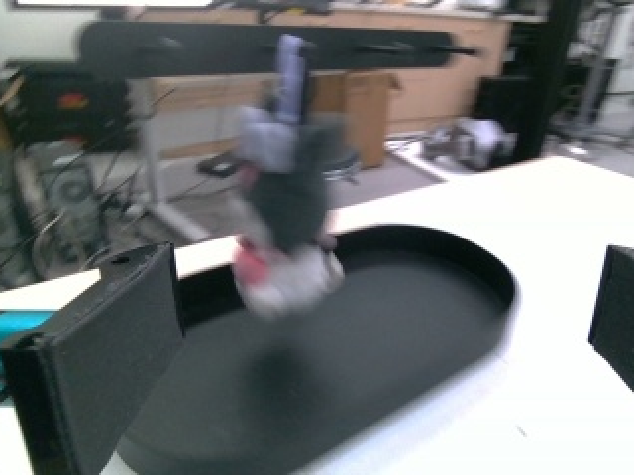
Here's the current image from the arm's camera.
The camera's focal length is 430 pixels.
toy (x, y): (284,220)
estimated depth of the tray at (419,327): 31.6 cm
point (613,446) observed depth: 23.2 cm
less depth (point (472,147) vs point (68,177)): Point (68,177)
